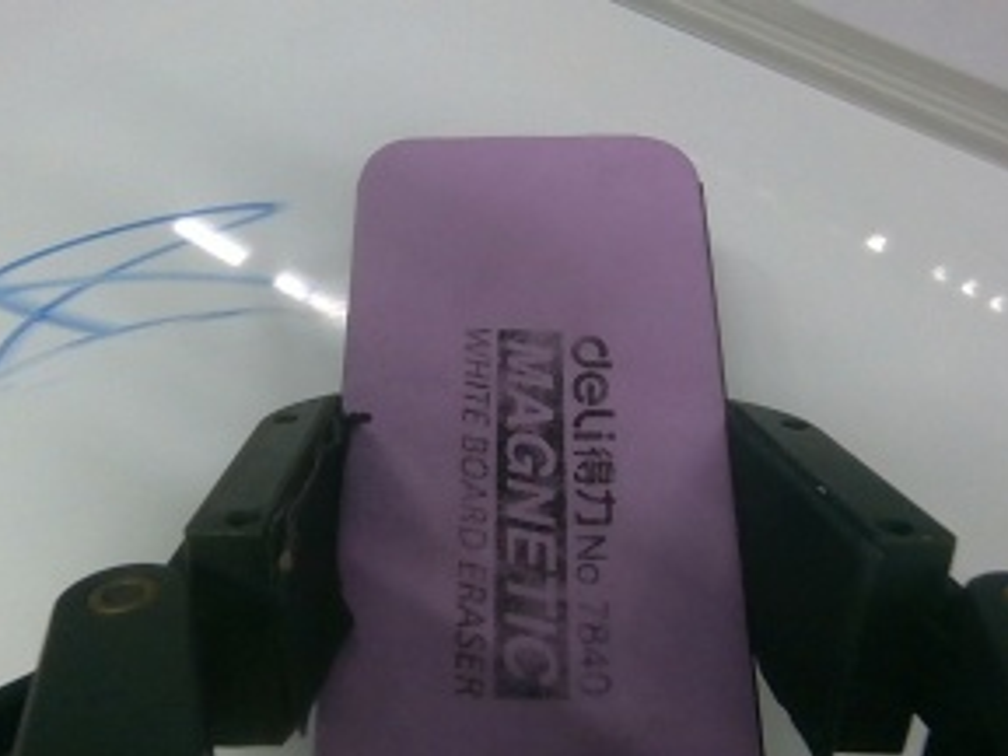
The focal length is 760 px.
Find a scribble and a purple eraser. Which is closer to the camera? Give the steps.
Scribble: at (29, 288), depth ≈ 13.4 cm
Purple eraser: at (540, 712), depth ≈ 7.9 cm
Depths: 7.9 < 13.4
Answer: purple eraser
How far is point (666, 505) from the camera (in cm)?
8.4
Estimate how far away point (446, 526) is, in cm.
8.5
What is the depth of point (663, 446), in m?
0.086
